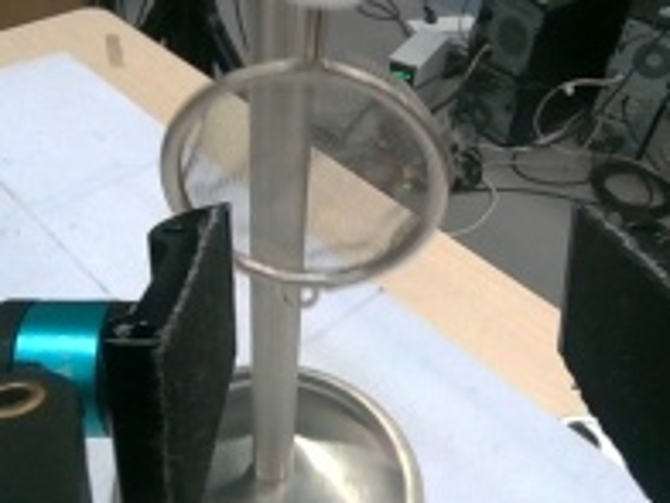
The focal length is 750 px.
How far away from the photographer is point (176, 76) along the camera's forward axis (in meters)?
0.676

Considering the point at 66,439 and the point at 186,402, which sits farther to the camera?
the point at 186,402

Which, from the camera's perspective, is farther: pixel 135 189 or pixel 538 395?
pixel 135 189

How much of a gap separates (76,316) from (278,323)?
198mm

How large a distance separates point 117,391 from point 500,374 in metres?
0.378

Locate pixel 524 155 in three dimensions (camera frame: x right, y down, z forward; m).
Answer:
(0.445, -0.226, 1.749)

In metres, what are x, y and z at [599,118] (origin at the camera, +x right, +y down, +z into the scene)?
(0.605, -0.305, 1.698)

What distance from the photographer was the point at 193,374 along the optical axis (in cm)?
8.3

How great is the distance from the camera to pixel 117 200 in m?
0.515

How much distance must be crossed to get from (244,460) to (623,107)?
1531 millimetres

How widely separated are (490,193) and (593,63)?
0.415m

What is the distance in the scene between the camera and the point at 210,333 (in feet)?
0.299

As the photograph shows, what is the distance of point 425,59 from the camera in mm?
1783

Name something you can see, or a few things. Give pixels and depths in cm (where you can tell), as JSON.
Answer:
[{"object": "strainer", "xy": [309, 193]}, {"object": "pole", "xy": [278, 340], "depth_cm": 28.4}]

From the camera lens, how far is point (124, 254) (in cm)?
47.5

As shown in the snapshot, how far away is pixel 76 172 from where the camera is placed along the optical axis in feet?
1.748

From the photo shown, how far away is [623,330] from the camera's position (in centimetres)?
8.9

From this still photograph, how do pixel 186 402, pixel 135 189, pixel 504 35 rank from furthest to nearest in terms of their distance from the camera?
pixel 504 35, pixel 135 189, pixel 186 402
